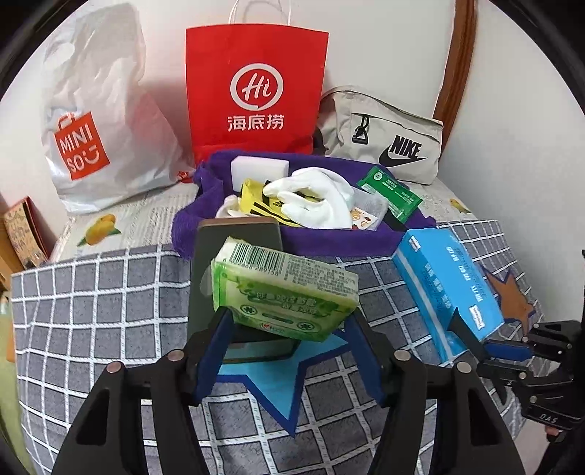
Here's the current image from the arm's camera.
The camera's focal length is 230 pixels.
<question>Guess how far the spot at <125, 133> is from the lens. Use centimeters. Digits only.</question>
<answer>20.8</answer>
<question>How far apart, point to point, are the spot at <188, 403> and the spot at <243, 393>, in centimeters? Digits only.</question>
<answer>11.9</answer>
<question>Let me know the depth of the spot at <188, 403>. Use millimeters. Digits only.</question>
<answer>61</answer>
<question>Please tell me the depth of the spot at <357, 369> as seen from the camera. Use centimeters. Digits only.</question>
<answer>18.3</answer>
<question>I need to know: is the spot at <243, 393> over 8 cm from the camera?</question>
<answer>yes</answer>
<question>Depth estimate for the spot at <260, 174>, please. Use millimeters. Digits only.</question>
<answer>302</answer>
